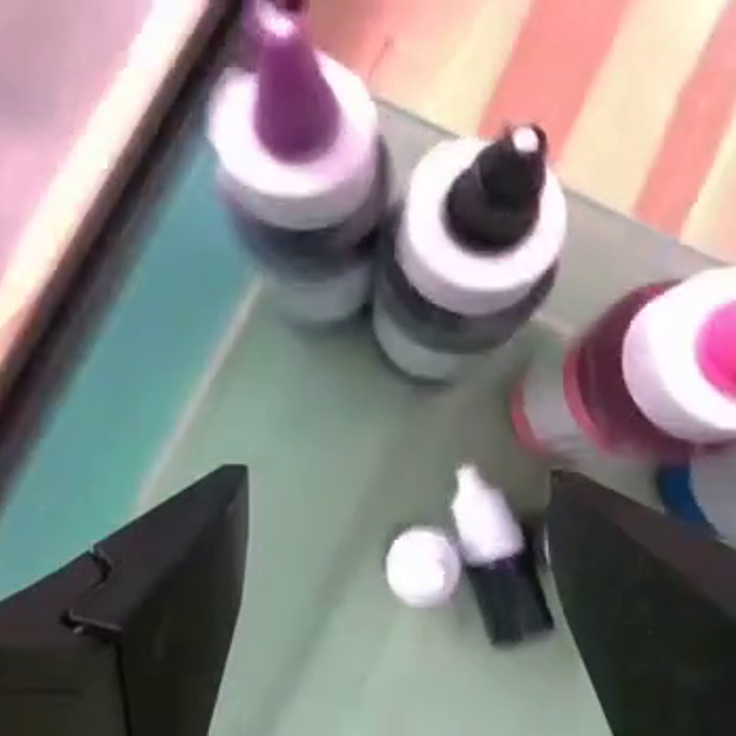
Q1. Reading the photo row by row from the bottom, which of the white cap @ column 420, row 557 or the bottle @ column 467, row 273 would you reach first?
(A) the white cap
(B) the bottle
A1. A

Q2. Would the bottle @ column 467, row 273 take up less of the picture if it were relocated to the white cap @ column 420, row 557's position?
(A) no
(B) yes
A2. B

Q3. If you ran a tape measure from the lens to each object, which of the white cap @ column 420, row 557 or the bottle @ column 467, row 273 would give the larger reading?
(A) the white cap
(B) the bottle
A3. A

